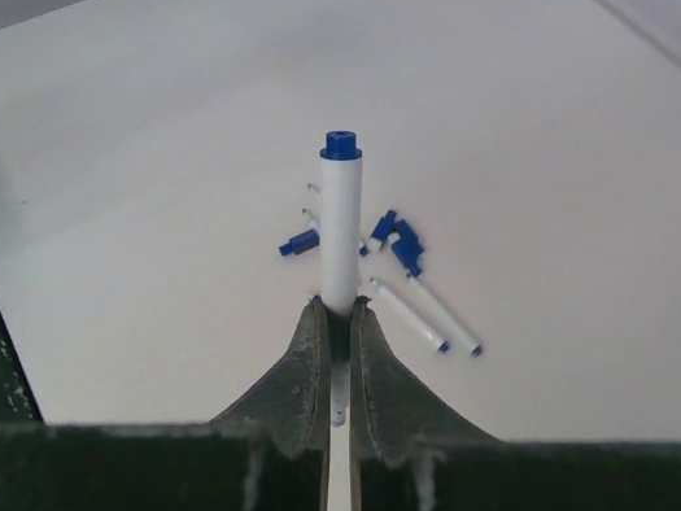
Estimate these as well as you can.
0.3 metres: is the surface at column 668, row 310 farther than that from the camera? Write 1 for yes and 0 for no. 1
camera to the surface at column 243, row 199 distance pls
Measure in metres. 0.50
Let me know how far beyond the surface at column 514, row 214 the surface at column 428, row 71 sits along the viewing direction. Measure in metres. 0.08
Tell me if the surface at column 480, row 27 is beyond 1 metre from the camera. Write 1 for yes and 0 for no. 0
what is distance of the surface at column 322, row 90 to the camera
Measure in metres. 0.57
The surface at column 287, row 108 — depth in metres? 0.56
